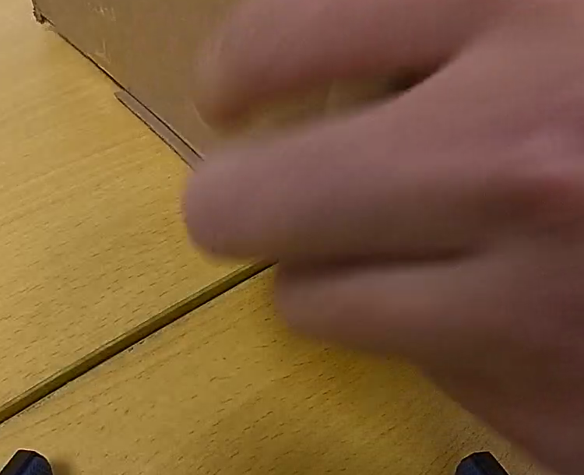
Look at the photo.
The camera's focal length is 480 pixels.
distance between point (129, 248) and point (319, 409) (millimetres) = 89
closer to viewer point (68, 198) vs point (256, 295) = point (256, 295)
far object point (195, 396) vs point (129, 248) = point (129, 248)
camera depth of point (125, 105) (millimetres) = 232
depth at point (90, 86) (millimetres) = 258
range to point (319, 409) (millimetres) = 129
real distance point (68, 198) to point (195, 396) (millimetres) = 107
